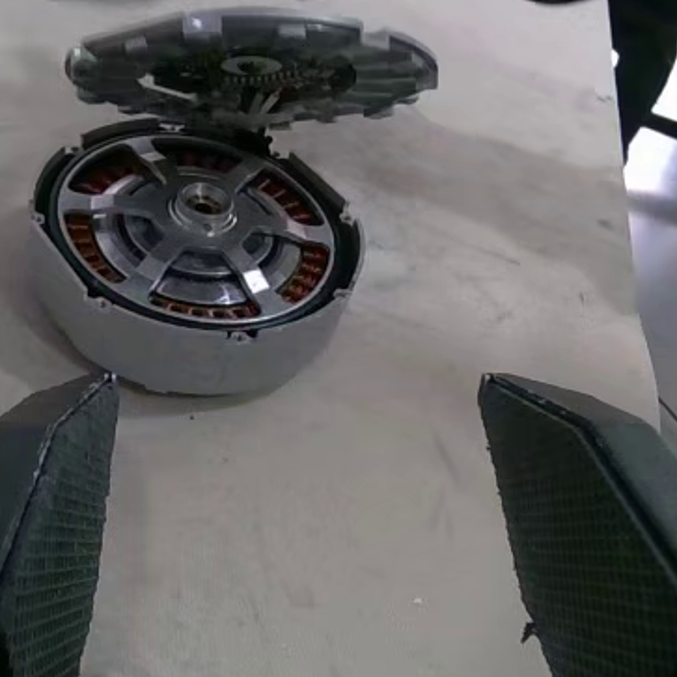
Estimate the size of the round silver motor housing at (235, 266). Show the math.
Actual span ~ 7.8 cm
Opposite edges: (38, 238), (352, 284)
Span in pixels = sqrt((352 - 38)**2 + (284 - 238)**2) = 317 px
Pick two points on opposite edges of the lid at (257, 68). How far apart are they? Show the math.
Actual span ~ 9.2 cm
Opposite edges: (66, 68), (437, 68)
Span in pixels = 437 - 66 = 371 px
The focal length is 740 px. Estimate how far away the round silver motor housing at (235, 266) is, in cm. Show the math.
Distance from the camera = focal length * actual span / span in pixels = 740 * 7.8 / 317 = 18.2 cm
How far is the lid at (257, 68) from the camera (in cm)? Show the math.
Distance from the camera = focal length * actual span / span in pixels = 740 * 9.2 / 371 = 18.4 cm
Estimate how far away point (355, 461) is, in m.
0.177
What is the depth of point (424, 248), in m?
0.240
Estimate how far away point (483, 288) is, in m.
0.233
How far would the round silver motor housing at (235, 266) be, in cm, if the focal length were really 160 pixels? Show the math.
Distance from the camera = focal length * actual span / span in pixels = 160 * 7.8 / 317 = 3.9 cm
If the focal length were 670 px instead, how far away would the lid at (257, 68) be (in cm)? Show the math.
Distance from the camera = focal length * actual span / span in pixels = 670 * 9.2 / 371 = 16.6 cm
